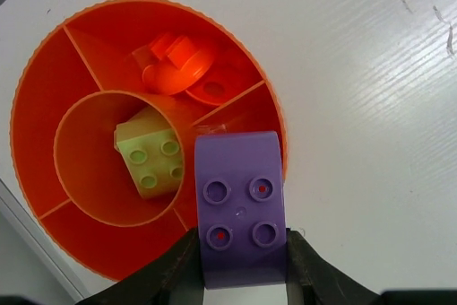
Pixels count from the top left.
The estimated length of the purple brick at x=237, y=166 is 5.5 centimetres.
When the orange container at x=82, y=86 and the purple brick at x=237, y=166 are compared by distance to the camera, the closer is the purple brick.
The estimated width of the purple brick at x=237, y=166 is 3.1 centimetres.
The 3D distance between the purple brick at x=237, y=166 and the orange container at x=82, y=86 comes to 14.4 centimetres.
